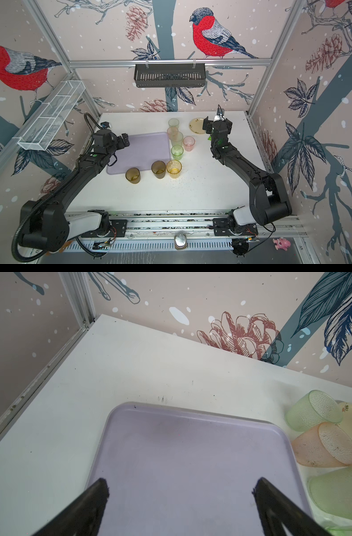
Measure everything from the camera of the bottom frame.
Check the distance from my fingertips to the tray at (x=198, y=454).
The tray at (x=198, y=454) is 8.0 inches away.
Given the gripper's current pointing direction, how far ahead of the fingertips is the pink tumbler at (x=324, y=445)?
5.2 inches more.
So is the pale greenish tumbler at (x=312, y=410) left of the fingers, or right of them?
Right, judging by the image.
